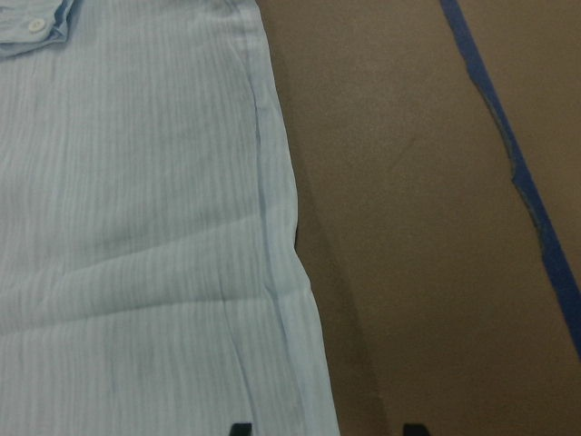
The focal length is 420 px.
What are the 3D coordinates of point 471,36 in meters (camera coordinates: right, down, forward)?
(0.103, -0.103, 0.240)

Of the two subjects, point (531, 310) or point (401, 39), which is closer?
point (531, 310)

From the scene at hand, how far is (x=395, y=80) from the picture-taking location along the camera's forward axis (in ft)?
0.78

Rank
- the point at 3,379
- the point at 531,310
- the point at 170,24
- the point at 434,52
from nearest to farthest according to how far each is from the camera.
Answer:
the point at 531,310 → the point at 3,379 → the point at 434,52 → the point at 170,24

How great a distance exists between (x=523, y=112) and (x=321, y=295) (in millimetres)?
141

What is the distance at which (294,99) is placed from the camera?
24.3 centimetres

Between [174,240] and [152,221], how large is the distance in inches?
0.72

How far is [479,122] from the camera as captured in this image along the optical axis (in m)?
0.22

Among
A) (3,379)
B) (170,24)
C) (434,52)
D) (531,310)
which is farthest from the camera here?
(170,24)

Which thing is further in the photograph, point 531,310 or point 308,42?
point 308,42

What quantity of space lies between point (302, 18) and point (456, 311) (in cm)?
19.7

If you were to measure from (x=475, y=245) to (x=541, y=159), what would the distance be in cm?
5.7

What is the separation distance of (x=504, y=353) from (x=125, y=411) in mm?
167

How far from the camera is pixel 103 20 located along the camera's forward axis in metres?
0.29

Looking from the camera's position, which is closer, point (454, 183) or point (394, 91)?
point (454, 183)

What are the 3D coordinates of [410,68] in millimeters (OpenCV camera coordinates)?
(68, -84, 238)

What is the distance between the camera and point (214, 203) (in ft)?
0.73

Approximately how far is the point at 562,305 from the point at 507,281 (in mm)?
23

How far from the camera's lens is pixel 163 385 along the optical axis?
7.49 inches

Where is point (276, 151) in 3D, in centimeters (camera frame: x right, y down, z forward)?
(-0.8, -3.5, 22.8)

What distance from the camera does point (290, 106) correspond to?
241 millimetres

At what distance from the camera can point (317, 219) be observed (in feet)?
0.69

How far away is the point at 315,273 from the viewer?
20.1 centimetres
